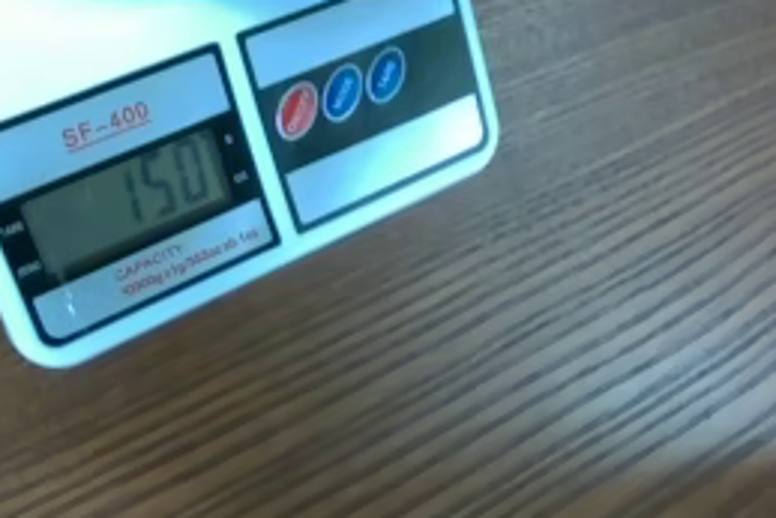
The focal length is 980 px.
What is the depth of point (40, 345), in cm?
23.7
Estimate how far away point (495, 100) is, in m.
0.30
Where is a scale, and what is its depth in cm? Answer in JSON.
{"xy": [187, 115], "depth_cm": 24.3}
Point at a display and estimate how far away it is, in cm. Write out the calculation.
Pixel: (109, 214)
Edge pixels: (37, 244), (221, 164)
Size in pixels = √((221 − 37)² + (244 − 164)²) = 201 px
True size ≈ 5.0 cm
Depth = focal length × true size / size in pixels = 980 × 5.0 / 201 = 24.4 cm
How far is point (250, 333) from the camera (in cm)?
27.6
